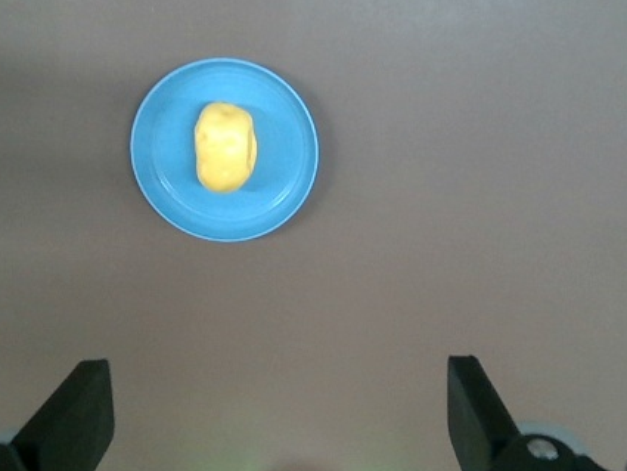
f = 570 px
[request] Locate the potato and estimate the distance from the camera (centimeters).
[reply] (226,148), 57.2 cm
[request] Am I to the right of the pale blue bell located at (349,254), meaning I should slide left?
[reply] Not in this picture.
